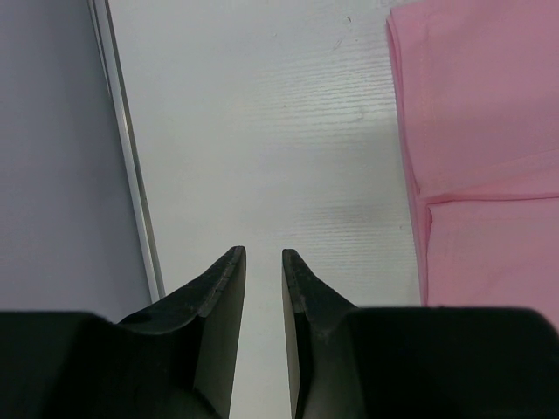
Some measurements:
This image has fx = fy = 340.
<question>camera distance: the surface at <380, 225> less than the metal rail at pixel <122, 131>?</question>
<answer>yes</answer>
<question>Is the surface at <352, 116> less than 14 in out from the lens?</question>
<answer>yes</answer>
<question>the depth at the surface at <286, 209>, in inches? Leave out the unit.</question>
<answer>11.1</answer>
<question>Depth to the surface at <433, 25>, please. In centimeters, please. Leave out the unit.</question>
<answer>21.9</answer>
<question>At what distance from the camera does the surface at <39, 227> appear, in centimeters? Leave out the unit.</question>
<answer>27.9</answer>
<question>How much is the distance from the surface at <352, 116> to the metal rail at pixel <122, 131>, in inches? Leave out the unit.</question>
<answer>8.4</answer>
